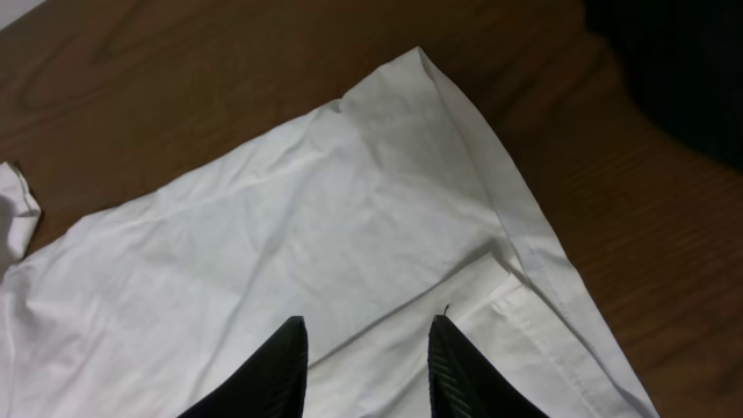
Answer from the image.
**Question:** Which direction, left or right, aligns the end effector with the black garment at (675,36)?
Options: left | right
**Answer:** right

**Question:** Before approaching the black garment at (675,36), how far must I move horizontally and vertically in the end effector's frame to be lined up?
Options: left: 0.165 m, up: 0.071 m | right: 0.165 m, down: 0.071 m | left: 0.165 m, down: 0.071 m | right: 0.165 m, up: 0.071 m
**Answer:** right: 0.165 m, up: 0.071 m

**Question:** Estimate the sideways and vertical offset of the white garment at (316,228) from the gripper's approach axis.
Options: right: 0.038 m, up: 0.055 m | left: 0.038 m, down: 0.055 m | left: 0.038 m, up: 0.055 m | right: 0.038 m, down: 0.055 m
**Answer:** left: 0.038 m, down: 0.055 m

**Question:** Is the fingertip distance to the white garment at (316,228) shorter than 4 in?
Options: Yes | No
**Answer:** No

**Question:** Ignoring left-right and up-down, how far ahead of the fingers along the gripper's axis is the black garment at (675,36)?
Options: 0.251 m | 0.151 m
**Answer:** 0.151 m

